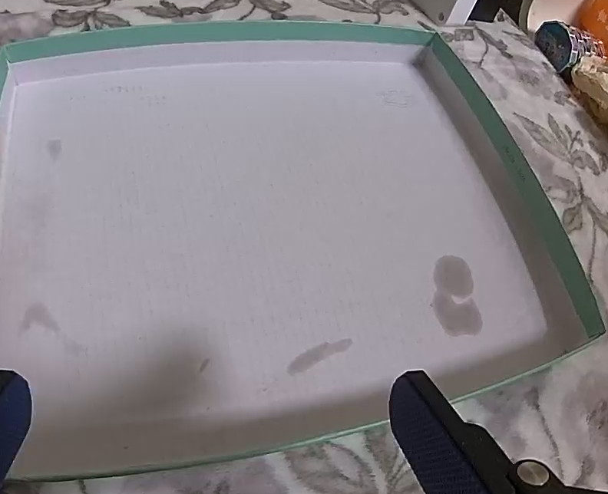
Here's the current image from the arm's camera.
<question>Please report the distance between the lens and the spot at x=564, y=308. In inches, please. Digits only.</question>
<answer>9.2</answer>
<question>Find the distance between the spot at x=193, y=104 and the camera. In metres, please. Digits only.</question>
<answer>0.251</answer>
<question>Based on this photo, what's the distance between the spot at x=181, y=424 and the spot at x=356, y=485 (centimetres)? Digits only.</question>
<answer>7.5</answer>
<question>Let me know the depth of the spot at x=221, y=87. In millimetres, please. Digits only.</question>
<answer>263</answer>
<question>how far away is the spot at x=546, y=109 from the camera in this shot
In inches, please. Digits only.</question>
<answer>13.7</answer>
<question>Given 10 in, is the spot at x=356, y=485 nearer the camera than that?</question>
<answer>Yep</answer>
